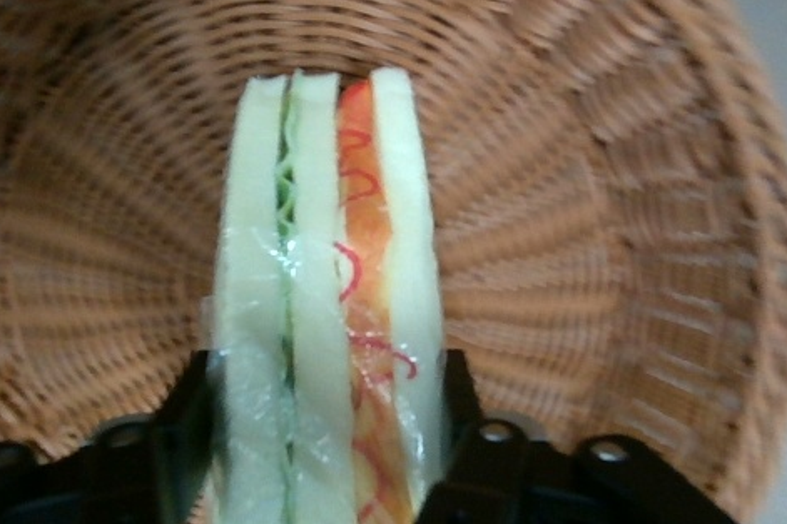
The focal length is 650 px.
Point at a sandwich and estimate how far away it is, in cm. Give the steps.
Position in the image: (328, 301)
Edge pixels: (212, 318), (440, 317)
Apparent span = sqrt((440 - 212)**2 + (318 - 317)**2) = 228 px
Real span ~ 5.2 cm
Distance = focal length * real span / apparent span = 650 * 5.2 / 228 = 14.8 cm
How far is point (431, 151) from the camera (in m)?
0.213
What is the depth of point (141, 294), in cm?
22.4
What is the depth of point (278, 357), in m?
0.143
